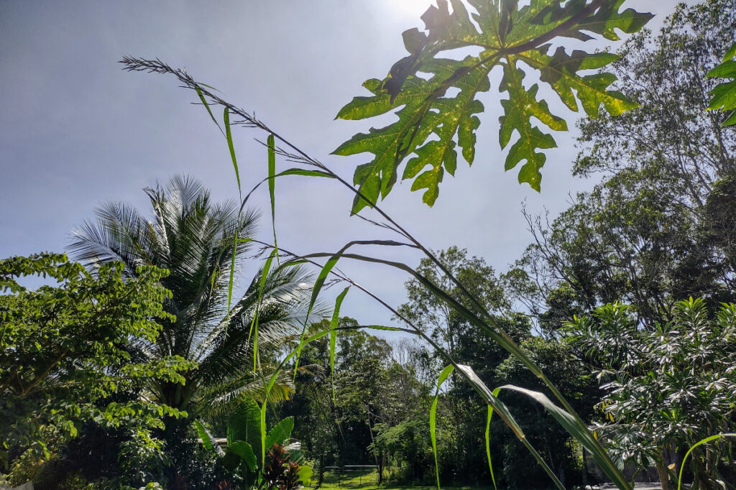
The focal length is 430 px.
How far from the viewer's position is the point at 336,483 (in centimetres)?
1612

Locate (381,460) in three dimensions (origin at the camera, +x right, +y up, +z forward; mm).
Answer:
(488, -7931, 15789)

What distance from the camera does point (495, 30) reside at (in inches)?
38.4

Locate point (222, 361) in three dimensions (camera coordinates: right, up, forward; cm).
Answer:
(-262, -209, 773)

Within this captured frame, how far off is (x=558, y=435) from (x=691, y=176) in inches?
290

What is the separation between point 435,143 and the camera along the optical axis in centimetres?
117

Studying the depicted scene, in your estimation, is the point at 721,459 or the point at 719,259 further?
the point at 719,259

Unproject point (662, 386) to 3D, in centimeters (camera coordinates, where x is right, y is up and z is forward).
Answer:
(206, -99, 301)

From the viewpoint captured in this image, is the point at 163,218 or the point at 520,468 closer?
the point at 163,218

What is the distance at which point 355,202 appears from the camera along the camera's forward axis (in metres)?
0.84

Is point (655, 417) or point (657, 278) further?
point (657, 278)

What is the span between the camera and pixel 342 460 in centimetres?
1872

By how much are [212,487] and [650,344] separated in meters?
7.05

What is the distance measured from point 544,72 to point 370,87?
1.39ft

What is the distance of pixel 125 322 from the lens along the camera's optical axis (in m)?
4.47

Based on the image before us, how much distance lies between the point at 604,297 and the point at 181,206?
437 inches

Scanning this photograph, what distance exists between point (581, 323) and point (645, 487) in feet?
29.9

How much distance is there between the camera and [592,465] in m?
12.9

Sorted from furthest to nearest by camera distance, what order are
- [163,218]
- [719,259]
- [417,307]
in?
[417,307] → [719,259] → [163,218]

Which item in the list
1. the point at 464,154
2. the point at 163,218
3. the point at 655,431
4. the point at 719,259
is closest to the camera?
the point at 464,154

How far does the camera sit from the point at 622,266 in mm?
11266

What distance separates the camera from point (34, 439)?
3.77 m

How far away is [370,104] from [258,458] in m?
7.04
